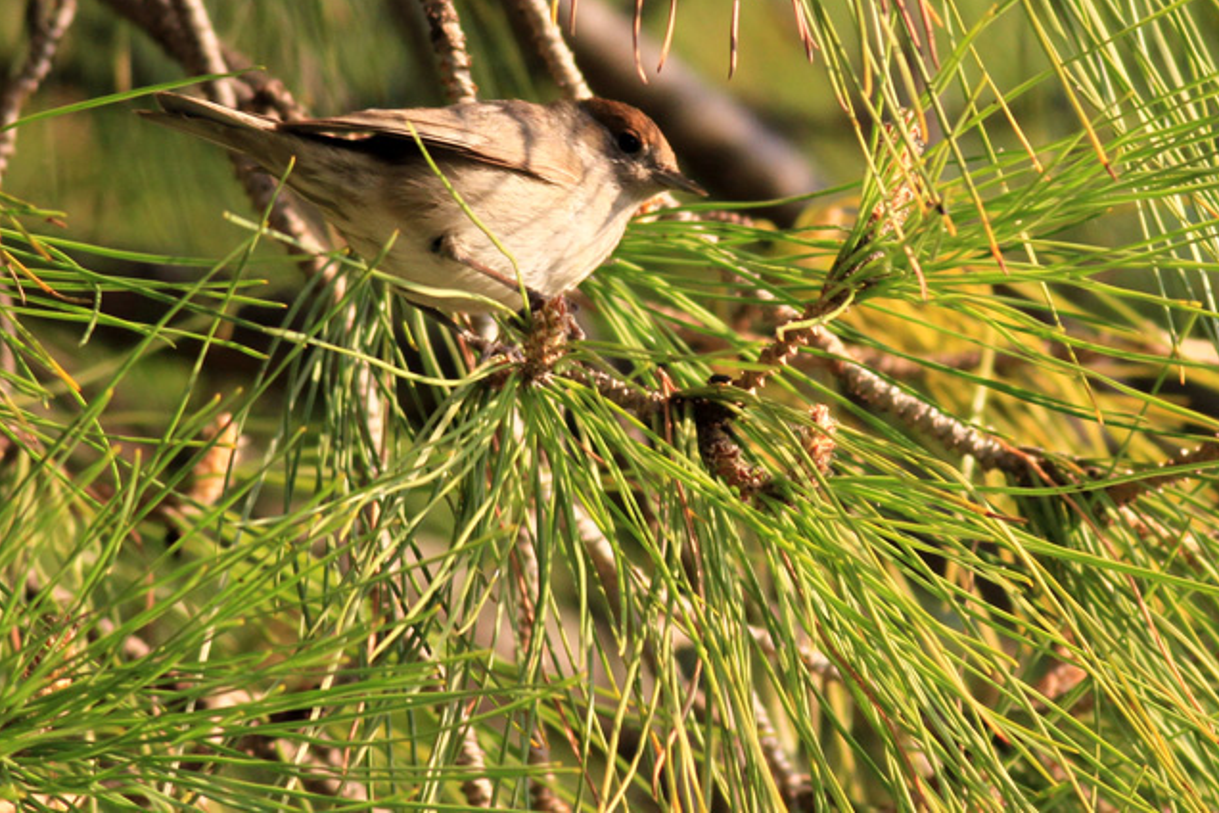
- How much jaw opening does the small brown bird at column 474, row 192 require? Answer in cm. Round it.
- 5 centimeters.
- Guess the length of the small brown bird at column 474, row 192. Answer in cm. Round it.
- 13 centimeters.
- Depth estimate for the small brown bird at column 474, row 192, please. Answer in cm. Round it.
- 48 centimeters.
